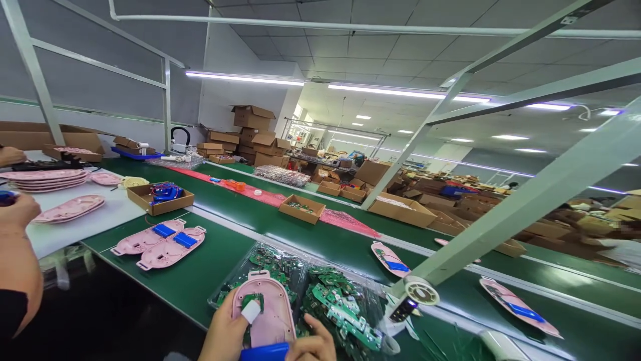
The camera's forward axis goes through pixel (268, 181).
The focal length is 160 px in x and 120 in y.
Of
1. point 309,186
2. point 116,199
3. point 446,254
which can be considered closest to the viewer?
point 446,254

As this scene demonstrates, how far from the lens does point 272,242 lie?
59.4 centimetres

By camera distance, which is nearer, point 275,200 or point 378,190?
point 275,200

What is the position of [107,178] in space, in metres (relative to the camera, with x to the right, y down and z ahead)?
(-0.833, -0.018, 0.813)

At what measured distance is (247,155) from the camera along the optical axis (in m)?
3.105

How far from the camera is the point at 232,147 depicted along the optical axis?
3099 millimetres

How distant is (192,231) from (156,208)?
201 mm

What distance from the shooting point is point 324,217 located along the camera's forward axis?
2.939ft

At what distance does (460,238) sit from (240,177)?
1398 mm

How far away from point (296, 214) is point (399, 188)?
4320 mm

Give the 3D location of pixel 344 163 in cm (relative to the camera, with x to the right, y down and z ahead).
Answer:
(172.4, -54.9, 358.7)

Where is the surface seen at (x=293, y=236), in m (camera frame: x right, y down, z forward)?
(0.192, 0.567, 1.226)

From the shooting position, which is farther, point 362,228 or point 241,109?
point 241,109

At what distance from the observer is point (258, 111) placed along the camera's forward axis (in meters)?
2.820

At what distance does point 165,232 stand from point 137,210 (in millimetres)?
216

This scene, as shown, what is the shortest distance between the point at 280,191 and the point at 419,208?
42.97 inches

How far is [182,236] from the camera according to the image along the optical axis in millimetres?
529

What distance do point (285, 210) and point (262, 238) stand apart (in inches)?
10.44

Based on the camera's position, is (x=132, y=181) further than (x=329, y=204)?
No

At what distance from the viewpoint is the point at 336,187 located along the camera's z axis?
138.8 centimetres

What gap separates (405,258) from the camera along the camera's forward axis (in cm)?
65.1

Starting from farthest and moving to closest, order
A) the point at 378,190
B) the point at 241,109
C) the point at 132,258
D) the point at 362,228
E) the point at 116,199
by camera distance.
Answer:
the point at 241,109
the point at 378,190
the point at 362,228
the point at 116,199
the point at 132,258

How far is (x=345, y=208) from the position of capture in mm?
1184
